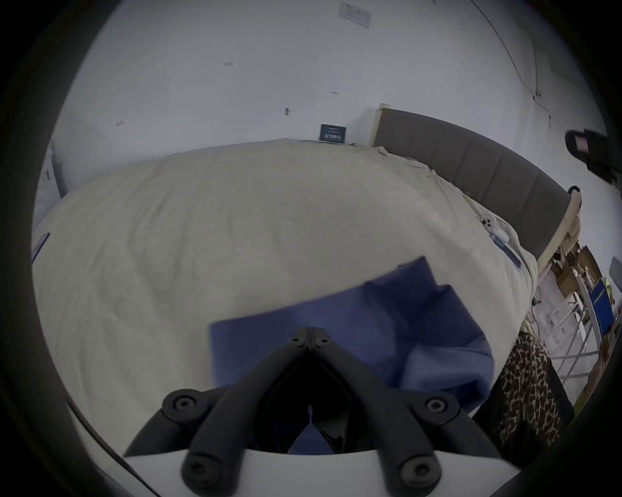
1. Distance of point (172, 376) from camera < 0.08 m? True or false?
false
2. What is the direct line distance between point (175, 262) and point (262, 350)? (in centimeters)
16.2 cm
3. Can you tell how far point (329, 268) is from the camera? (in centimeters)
23.3 cm
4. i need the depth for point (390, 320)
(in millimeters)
184 mm
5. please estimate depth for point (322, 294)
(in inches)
8.0 in
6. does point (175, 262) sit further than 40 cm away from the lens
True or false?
false
